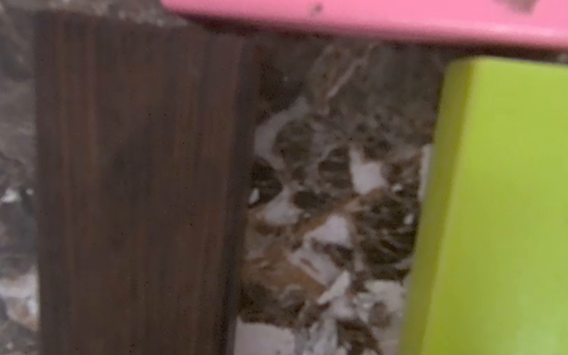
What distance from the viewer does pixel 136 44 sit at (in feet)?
0.212

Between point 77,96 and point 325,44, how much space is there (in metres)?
0.038

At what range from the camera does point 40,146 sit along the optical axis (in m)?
0.068

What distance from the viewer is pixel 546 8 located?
0.061 meters

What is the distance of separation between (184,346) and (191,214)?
0.065 ft

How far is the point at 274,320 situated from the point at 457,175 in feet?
0.136

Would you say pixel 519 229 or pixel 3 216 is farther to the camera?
pixel 3 216

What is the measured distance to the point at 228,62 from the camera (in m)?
0.065

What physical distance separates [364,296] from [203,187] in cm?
3.6

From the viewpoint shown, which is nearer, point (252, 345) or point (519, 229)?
point (519, 229)

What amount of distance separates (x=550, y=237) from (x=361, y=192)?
29mm

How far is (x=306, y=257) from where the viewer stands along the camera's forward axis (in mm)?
84

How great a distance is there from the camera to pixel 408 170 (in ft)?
0.265

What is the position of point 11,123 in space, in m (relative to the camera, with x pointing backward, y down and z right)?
(-0.084, -0.008, -0.046)

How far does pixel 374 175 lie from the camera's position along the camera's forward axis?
81mm

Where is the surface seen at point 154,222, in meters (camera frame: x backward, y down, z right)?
(-0.069, 0.006, -0.018)

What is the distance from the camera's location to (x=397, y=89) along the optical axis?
0.079 m

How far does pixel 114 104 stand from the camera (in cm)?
6.6

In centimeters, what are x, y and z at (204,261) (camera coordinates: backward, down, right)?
(-7.0, 1.2, -1.2)

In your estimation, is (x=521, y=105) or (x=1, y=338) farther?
(x=1, y=338)

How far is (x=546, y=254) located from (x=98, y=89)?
0.066 metres
